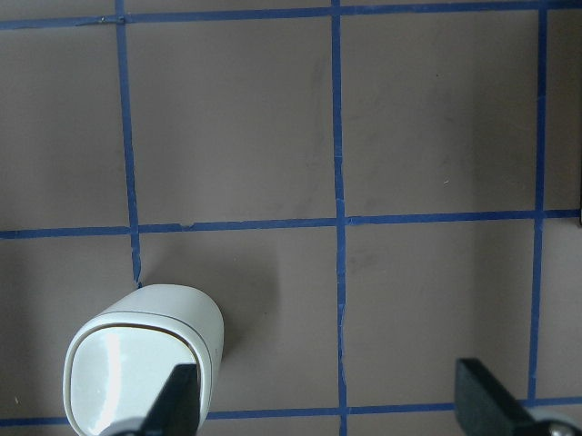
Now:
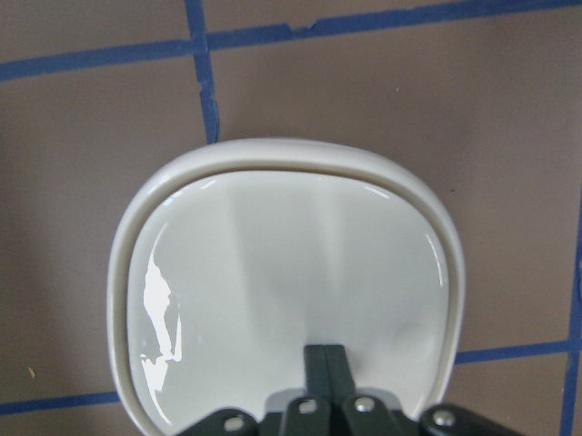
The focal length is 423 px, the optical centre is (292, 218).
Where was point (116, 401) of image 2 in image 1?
[67, 423]
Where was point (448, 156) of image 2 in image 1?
[263, 295]
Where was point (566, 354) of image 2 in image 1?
[338, 416]
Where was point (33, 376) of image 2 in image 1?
[16, 403]
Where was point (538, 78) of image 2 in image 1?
[309, 259]
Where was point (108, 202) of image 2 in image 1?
[76, 304]
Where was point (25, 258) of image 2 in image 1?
[25, 331]
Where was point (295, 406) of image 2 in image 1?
on the gripper
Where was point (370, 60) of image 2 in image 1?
[221, 244]
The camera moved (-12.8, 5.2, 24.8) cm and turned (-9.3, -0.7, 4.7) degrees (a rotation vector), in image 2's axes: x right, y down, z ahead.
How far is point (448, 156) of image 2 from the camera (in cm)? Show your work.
Same point in image 1: (263, 295)
Lens distortion: small
With the camera's turn undone = (263, 295) rotated by (9.3, 0.7, -4.7) degrees = (272, 227)
Disparity in x = 272 - 448 = -176 px
Pixels from centre = 272 - 292 = -20 px
Depth = (focal length × move right - pixels from centre × move ahead) / disparity = (423 × (-12.8) - (-20) × 24.8) / (-176) = (-5414.4 - (-496)) / (-176) = -4918.4 / (-176) = 27.9 cm
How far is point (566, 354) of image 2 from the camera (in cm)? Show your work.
Same point in image 1: (338, 416)
Lens distortion: small
With the camera's turn undone = (338, 416) rotated by (9.3, 0.7, -4.7) degrees = (353, 334)
Disparity in x = 353 - 566 = -213 px
Pixels from centre = 353 - 292 = 61 px
Depth = (focal length × move right - pixels from centre × move ahead) / disparity = (423 × (-12.8) - 61 × 24.8) / (-213) = (-5414.4 - 1512.8) / (-213) = -6927.2 / (-213) = 32.5 cm
